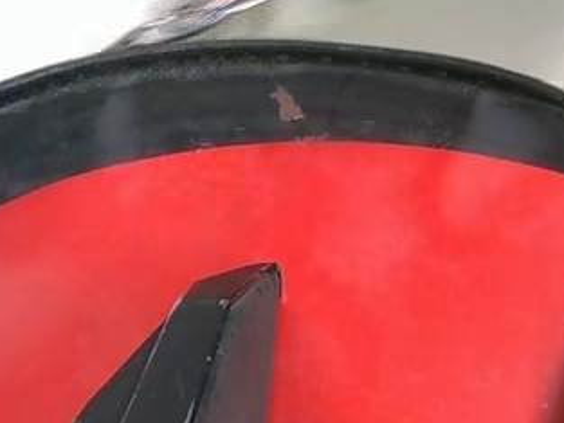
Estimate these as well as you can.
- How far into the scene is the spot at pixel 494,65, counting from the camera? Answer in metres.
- Estimated at 0.146 m.
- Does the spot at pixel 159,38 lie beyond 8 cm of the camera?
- yes
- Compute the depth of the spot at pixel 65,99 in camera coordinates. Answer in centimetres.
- Somewhere near 13.9 cm.
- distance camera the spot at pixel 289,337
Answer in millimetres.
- Close to 107 mm.
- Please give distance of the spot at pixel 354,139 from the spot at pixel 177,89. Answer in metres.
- Estimated: 0.035 m.
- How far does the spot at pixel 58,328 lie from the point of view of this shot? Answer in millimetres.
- Roughly 115 mm from the viewpoint.
